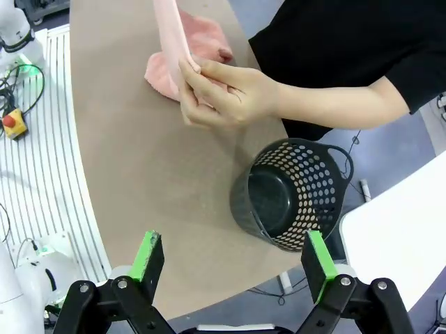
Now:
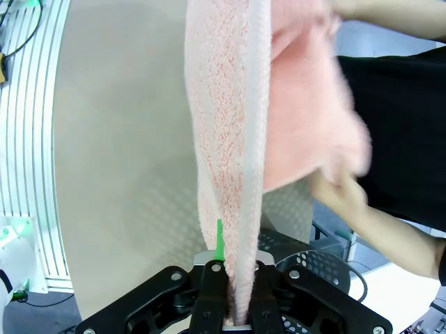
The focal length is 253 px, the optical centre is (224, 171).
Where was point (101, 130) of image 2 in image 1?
[113, 130]
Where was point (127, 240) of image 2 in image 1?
[151, 206]
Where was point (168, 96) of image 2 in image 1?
[153, 97]
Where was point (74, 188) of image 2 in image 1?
[101, 176]
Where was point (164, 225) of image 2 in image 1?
[176, 185]
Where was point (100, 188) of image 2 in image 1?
[120, 170]
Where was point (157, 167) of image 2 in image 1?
[159, 143]
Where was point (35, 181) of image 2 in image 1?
[65, 200]
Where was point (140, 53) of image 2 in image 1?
[127, 77]
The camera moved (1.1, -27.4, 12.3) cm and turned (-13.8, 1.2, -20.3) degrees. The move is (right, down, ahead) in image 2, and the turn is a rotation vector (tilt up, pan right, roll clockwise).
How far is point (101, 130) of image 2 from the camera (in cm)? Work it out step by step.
Same point in image 1: (113, 130)
Lens distortion: too large to triangulate
Estimated depth ~ 44.6 cm
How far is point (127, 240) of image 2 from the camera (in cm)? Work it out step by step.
Same point in image 1: (151, 206)
Lens distortion: too large to triangulate
Estimated depth ~ 48.9 cm
